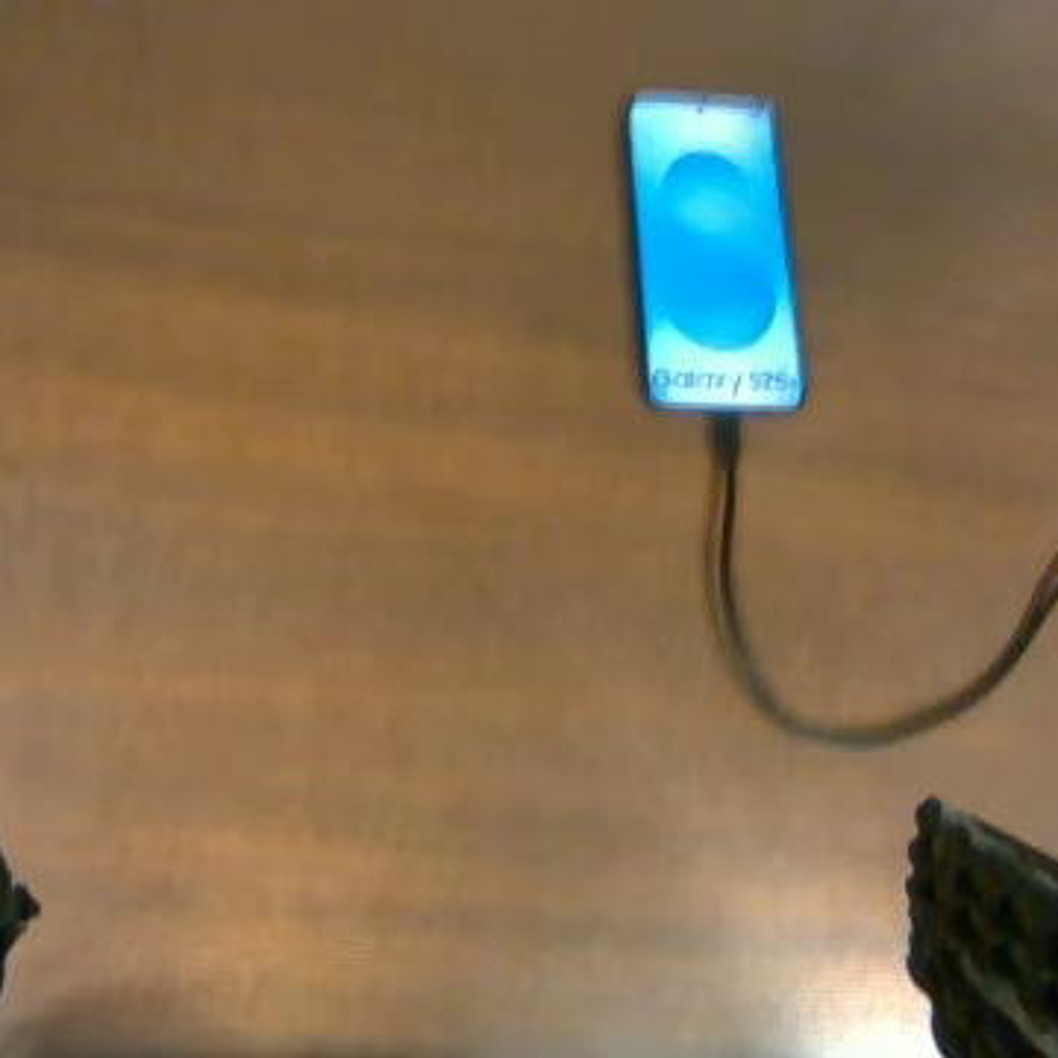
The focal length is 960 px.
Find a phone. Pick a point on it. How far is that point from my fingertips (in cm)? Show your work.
Where the fingertips would meet: at (460, 869), depth ≈ 9.5 cm
Phone: at (724, 362), depth ≈ 43.1 cm
Ahead = object depth - fingertip depth = 43.1 - 9.5 = 33.6 cm
Right of the fingertips ≈ 11.6 cm
Down from the fingertips ≈ -11.0 cm
Distance = √(ahead² + right² + down²) = √(33.6² + 11.6² + (-11.0)²) = 37.2 cm
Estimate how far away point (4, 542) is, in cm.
37.2
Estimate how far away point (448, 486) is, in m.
0.406
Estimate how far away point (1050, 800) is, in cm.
41.8
